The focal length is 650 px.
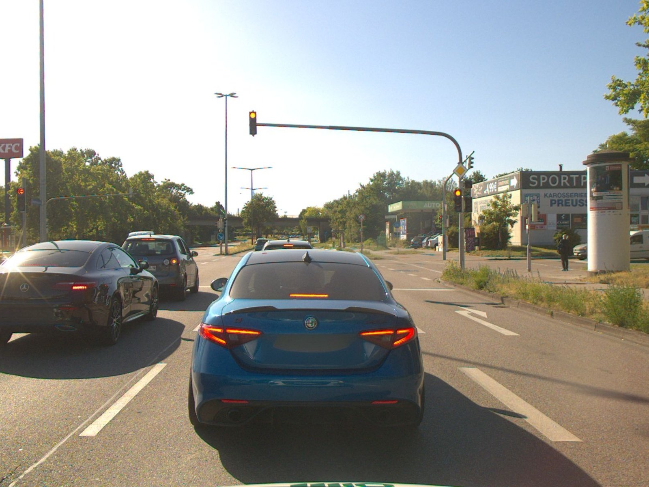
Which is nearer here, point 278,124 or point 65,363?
point 65,363

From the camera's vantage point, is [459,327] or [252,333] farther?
[459,327]

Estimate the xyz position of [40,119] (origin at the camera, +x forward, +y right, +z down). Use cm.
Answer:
(2512, -1102, -457)

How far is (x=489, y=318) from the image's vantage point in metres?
13.4

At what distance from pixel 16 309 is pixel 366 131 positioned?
58.9 feet

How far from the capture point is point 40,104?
25.1m

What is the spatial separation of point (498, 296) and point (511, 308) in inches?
85.2

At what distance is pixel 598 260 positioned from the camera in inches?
904

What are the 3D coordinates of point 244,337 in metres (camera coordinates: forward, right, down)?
(4.60, -0.56, 0.63)

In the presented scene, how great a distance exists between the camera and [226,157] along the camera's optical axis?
61232 millimetres

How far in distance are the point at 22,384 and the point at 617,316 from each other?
958cm

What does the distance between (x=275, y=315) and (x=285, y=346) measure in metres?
0.24

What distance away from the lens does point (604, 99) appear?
85.9 ft

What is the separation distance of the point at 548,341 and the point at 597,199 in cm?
1406

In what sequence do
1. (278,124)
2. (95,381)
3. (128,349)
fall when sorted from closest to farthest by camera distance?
1. (95,381)
2. (128,349)
3. (278,124)

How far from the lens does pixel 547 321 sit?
13.2 metres

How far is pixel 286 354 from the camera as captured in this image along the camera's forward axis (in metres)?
4.61

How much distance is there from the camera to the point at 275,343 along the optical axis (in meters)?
4.58

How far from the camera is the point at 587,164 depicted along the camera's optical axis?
23517 mm

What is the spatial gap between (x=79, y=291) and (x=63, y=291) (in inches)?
7.3

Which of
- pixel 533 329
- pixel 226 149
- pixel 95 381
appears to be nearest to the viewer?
pixel 95 381

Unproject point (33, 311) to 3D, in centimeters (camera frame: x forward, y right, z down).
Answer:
(835, -376, 84)

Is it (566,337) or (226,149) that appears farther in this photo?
(226,149)
